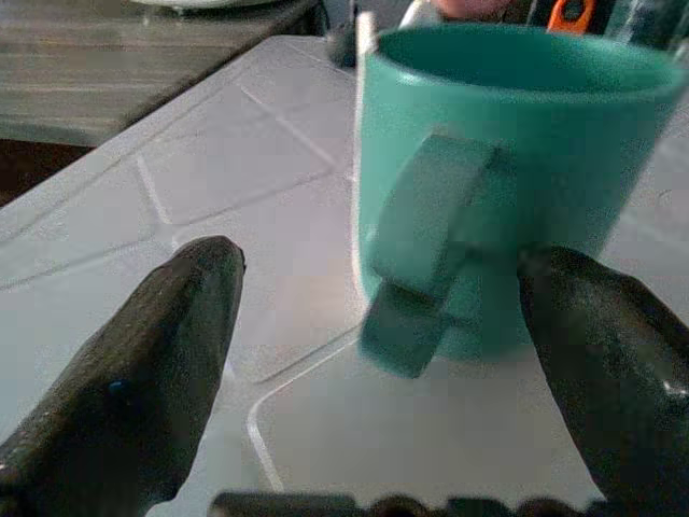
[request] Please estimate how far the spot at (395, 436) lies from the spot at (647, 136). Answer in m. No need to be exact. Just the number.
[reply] 0.09
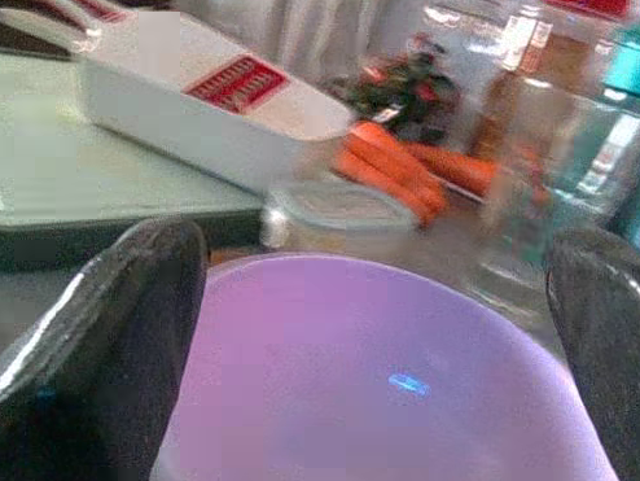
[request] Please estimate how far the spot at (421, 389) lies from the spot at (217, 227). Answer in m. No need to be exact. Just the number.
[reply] 0.15
